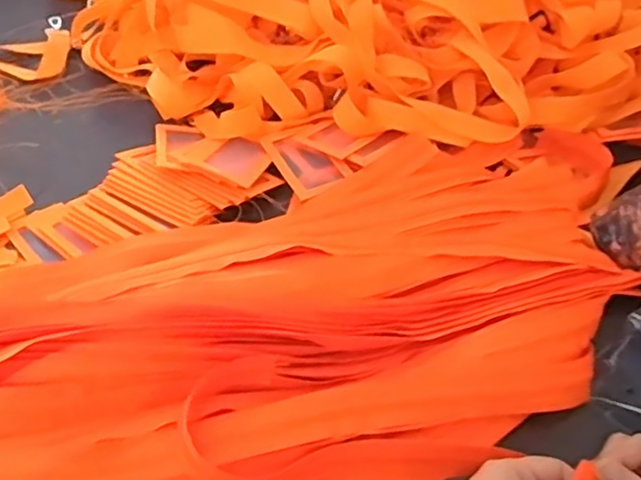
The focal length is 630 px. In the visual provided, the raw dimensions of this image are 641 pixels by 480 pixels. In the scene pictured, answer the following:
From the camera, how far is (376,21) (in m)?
0.69

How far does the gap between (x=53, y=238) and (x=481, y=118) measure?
0.45 m

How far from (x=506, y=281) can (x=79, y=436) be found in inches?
13.69

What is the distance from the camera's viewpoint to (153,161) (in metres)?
0.61

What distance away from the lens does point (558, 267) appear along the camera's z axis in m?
0.55

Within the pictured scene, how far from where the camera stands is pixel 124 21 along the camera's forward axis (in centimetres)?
76.8

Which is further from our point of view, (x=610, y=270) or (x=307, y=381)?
(x=610, y=270)

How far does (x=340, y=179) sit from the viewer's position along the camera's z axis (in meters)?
0.64

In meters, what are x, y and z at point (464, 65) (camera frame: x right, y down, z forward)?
(0.144, -0.178, 0.695)

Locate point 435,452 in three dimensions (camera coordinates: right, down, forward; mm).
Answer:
(78, 149, 443)

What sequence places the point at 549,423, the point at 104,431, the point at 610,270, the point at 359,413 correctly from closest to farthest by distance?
the point at 104,431 → the point at 359,413 → the point at 549,423 → the point at 610,270

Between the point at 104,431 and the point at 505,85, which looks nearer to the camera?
the point at 104,431

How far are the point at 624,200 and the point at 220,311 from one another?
0.38 meters

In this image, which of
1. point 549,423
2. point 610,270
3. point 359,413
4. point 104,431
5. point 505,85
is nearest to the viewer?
point 104,431

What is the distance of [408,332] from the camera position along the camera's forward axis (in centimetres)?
48.6

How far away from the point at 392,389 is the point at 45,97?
1.703 ft

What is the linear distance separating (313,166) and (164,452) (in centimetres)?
34.3

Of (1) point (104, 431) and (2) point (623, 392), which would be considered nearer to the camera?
(1) point (104, 431)

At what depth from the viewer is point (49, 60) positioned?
744 mm

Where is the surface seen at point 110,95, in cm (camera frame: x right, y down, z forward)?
(-24.9, -16.9, 73.3)

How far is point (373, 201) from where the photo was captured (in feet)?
1.98

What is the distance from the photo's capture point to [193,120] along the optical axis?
0.70m

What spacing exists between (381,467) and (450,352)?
0.333 feet
